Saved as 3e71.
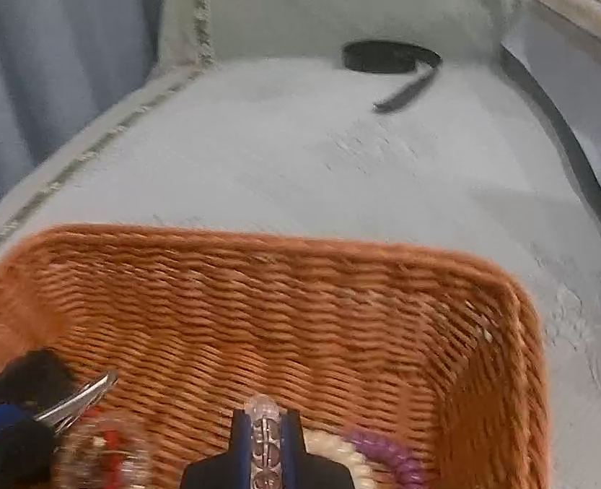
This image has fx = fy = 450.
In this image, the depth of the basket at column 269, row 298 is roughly 22.2 centimetres.
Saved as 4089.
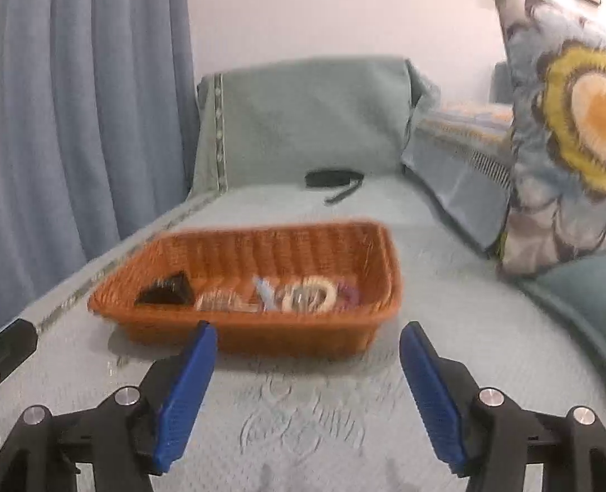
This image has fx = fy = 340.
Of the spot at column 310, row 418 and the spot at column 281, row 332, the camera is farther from the spot at column 281, row 332.
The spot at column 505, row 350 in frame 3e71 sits 16.3 centimetres from the camera.
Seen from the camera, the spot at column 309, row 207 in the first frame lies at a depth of 37.0 centimetres.
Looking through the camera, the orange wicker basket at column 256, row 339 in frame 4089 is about 26.7 centimetres away.
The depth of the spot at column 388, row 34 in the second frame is 113.6 centimetres.
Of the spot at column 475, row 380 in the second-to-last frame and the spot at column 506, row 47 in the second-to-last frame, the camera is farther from the spot at column 506, row 47 in the second-to-last frame.
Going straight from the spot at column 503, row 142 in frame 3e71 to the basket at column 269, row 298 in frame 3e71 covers 39.7 centimetres.
